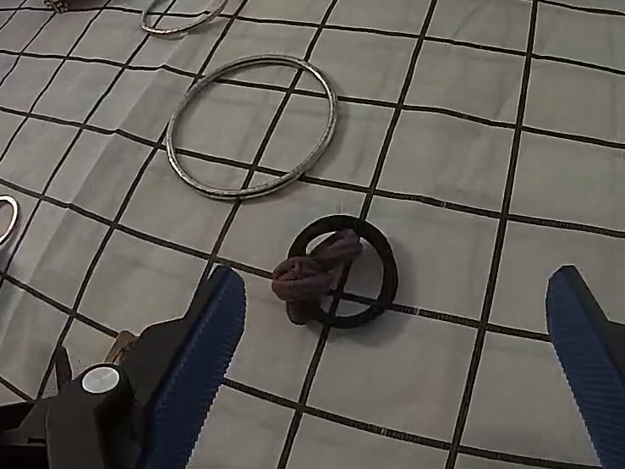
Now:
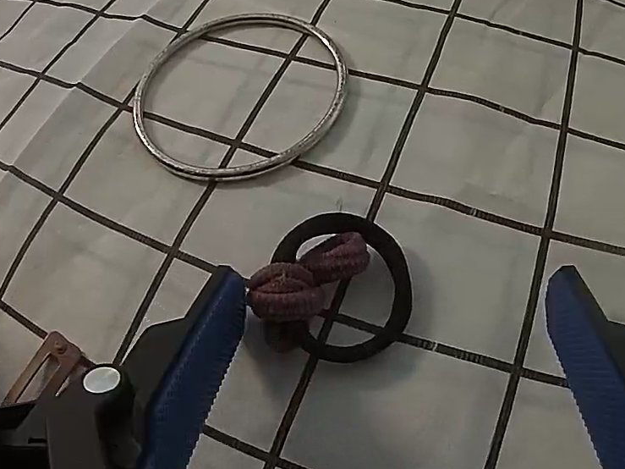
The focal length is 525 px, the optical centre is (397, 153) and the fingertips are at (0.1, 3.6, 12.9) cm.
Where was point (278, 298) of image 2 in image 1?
[295, 283]
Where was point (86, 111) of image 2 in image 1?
[127, 152]
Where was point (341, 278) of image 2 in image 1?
[343, 264]
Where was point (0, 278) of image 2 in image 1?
[73, 294]
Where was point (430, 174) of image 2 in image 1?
[407, 176]
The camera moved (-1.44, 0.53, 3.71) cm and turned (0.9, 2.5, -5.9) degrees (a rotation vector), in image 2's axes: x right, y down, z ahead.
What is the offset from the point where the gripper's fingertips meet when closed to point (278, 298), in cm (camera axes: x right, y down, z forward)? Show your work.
In image 1: (295, 283)
Lens distortion: small
Without the rotation = (295, 283) rotated by (-0.9, -2.5, 5.9) degrees = (257, 281)
Disparity in x = 257 − 278 = -21 px
Pixels from centre = 257 − 397 = -140 px
Depth = (focal length × move right − pixels from centre × move ahead) / disparity = (525 × (-1.44) − (-140) × 3.71) / (-21) = (-756 − (-519.4)) / (-21) = -236.6 / (-21) = 11.3 cm
Right of the camera ≈ -2.7 cm
Down from the camera ≈ 3.3 cm
From the fingertips = (right, down, depth) − fingertips = (-2.7, 3.3, 11.3) − (0.1, 3.6, 12.9) = (-2.8, -0.3, -1.6) cm
Between the fingers? maybe
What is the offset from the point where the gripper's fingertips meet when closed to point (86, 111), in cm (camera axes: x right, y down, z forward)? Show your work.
In image 1: (127, 152)
Lens distortion: too large to triangulate
Estimated depth ≈ 15.7 cm
Right of the camera ≈ -10.7 cm
Down from the camera ≈ -1.4 cm
From the fingertips = (right, down, depth) − fingertips = (-10.7, -1.4, 15.7) − (0.1, 3.6, 12.9) = (-10.8, -5.0, 2.8) cm
Between the fingers? no
